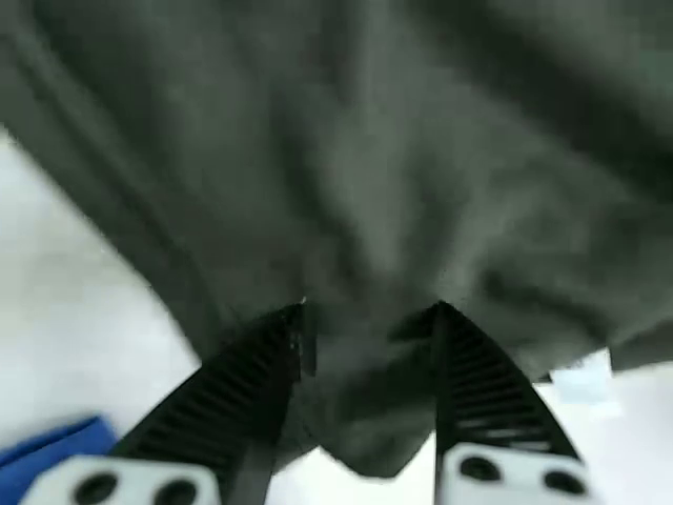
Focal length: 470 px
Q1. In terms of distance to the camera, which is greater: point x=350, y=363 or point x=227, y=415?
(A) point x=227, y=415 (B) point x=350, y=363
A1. (B) point x=350, y=363

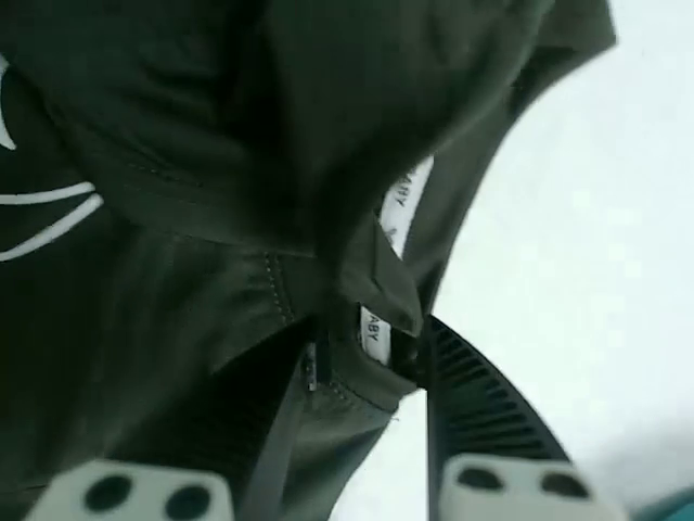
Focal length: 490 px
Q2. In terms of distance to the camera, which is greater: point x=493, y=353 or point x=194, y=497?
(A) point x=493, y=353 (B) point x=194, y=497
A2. (A) point x=493, y=353

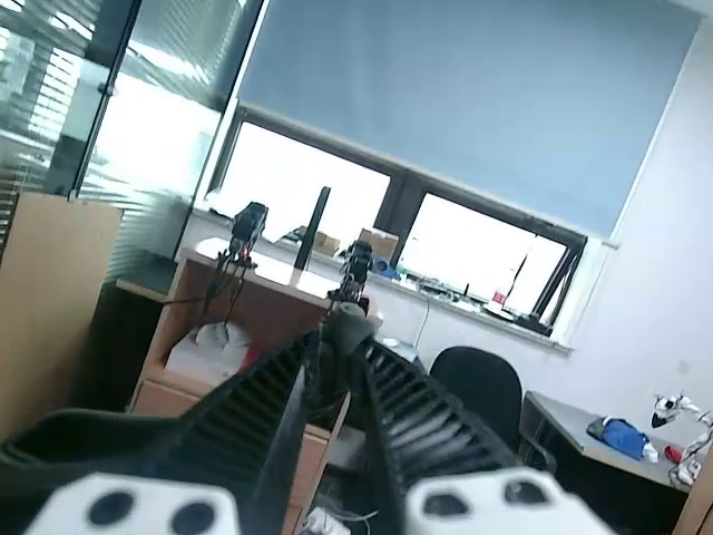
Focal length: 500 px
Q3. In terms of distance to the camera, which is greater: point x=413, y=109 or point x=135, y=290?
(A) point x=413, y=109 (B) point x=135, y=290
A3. (A) point x=413, y=109

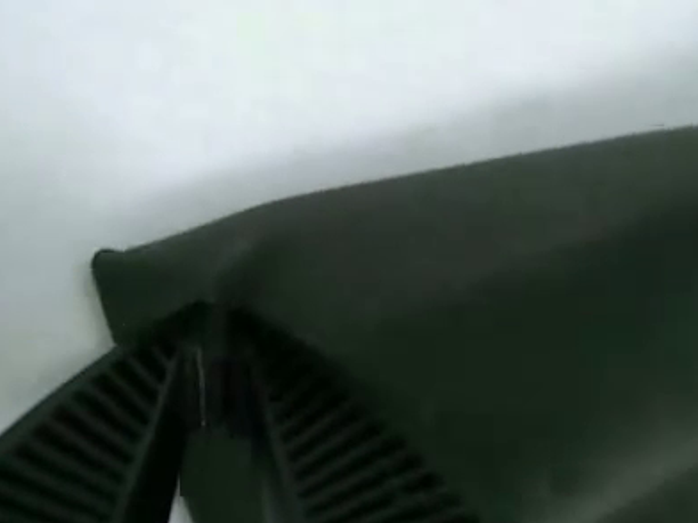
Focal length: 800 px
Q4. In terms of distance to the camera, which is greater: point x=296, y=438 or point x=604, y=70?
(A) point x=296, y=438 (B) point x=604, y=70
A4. (B) point x=604, y=70

